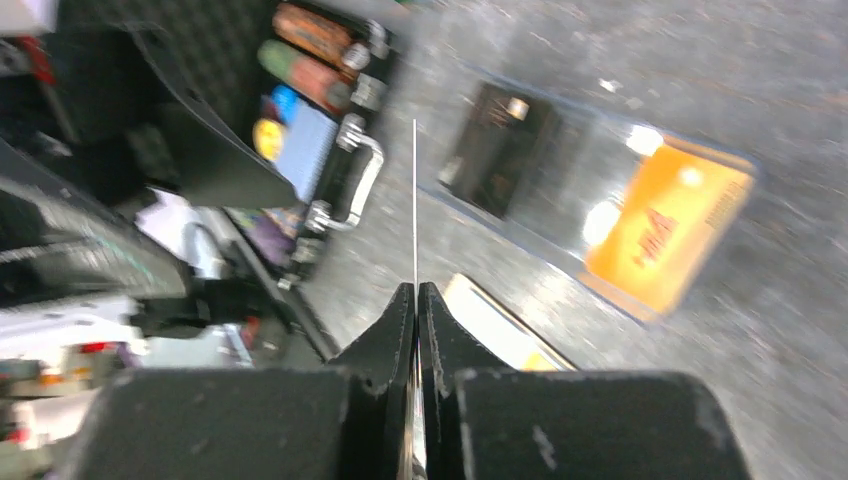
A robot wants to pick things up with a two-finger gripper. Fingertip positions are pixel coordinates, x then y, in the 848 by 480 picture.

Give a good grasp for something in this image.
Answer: [[616, 197], [739, 253]]

